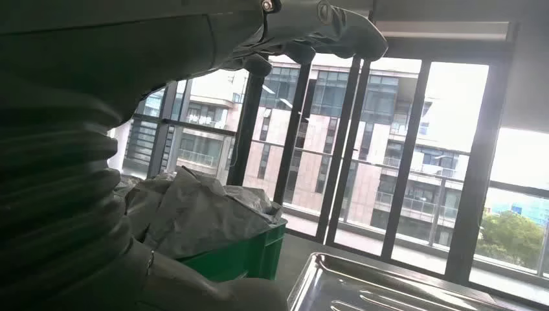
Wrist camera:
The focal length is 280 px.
Q: Less than 10 cm between the lens and the point at [182, 236]? (Y/N)
A: N
